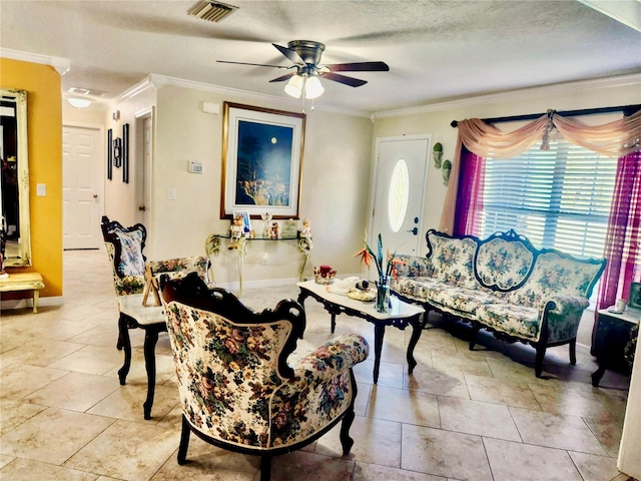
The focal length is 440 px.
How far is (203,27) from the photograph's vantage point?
3.02 metres

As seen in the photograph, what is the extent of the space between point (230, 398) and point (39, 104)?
3808mm

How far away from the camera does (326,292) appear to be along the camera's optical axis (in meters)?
3.71

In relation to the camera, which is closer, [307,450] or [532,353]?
[307,450]

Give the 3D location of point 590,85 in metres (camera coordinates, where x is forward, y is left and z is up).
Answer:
(3.88, -2.40, 1.38)

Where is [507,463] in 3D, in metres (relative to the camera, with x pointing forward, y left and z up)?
(2.29, -0.98, -1.17)

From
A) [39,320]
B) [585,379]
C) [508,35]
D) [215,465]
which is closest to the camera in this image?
[215,465]

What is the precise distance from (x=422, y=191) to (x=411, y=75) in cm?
186

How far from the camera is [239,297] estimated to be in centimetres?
516

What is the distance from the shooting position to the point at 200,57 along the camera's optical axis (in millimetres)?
3822

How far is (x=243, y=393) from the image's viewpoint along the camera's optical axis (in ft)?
5.89

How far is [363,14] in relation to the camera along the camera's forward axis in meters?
2.65

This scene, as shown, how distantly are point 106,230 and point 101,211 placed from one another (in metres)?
4.59

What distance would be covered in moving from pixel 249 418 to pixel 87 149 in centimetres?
715

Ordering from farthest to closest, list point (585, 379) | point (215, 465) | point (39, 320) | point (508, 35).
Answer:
point (39, 320)
point (585, 379)
point (508, 35)
point (215, 465)

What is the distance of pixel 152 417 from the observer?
8.30ft

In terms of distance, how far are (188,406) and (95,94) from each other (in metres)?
5.79

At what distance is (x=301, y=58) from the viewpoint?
3283mm

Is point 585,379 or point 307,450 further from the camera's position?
point 585,379

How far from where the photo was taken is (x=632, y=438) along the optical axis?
2.27m

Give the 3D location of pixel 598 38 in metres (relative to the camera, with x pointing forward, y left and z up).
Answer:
(2.83, -1.80, 1.31)

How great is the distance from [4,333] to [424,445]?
136 inches

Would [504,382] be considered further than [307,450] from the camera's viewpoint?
Yes
